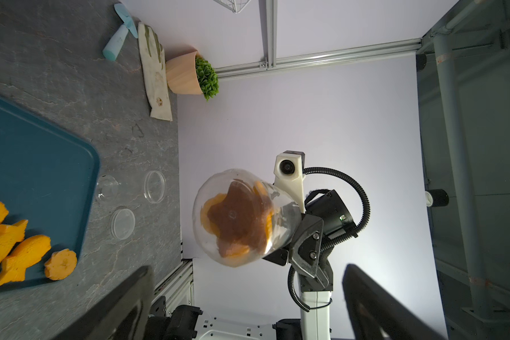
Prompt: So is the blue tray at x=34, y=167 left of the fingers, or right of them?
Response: Pretty sure it's left.

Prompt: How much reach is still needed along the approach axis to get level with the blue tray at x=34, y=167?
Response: Close to 18.6 cm.

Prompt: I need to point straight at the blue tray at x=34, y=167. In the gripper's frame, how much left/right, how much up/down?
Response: Move 30.4 cm to the left and 3.6 cm down.

